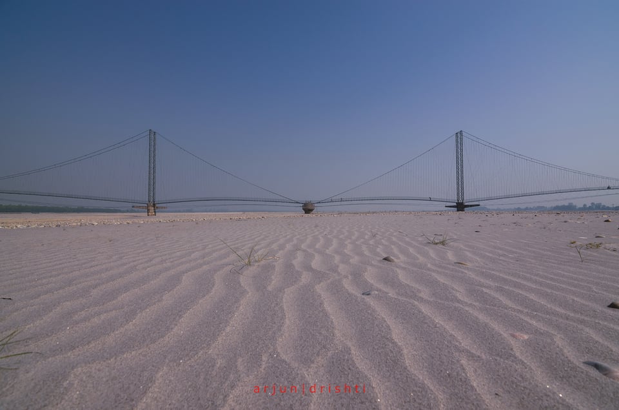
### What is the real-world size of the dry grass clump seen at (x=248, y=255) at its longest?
Roughly 24 centimetres

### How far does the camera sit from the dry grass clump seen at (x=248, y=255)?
Roughly 164 centimetres

